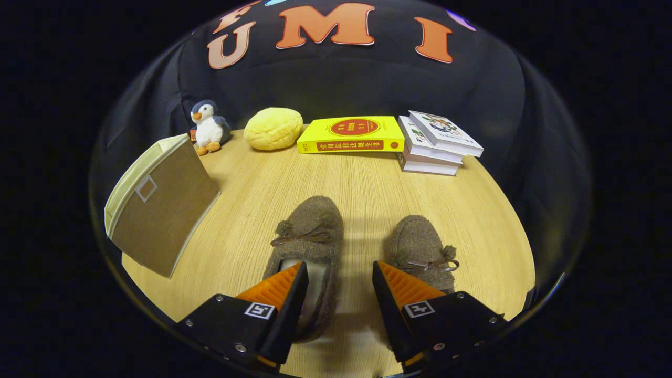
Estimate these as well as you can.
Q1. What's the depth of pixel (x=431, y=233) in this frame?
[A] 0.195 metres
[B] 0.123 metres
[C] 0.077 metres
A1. [A]

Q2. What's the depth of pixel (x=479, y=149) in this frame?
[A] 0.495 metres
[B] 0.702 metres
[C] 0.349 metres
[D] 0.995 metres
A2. [C]

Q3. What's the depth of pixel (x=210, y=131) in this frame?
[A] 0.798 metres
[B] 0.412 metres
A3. [B]

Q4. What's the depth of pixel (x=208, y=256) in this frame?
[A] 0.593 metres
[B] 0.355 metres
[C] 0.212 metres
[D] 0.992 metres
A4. [C]

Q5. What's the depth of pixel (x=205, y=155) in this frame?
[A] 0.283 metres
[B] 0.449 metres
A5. [B]

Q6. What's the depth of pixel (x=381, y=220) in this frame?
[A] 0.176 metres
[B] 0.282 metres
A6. [B]

